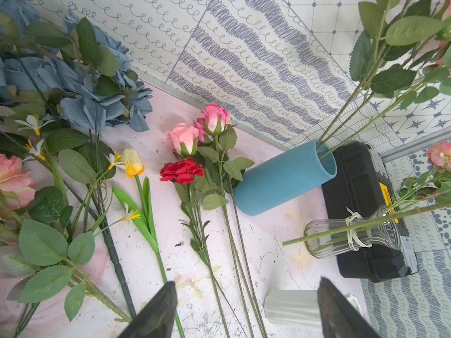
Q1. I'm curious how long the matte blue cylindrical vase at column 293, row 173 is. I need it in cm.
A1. It comes to about 21.8 cm.

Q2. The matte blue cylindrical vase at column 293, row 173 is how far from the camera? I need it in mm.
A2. Looks like 358 mm.

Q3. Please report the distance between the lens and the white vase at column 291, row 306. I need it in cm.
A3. 37.9 cm, roughly.

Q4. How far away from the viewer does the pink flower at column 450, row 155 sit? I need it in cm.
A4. I'd say 42.2 cm.

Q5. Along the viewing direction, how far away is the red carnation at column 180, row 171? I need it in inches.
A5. That's 13.3 in.

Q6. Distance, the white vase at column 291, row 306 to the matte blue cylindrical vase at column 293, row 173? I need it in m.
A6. It comes to 0.234 m.

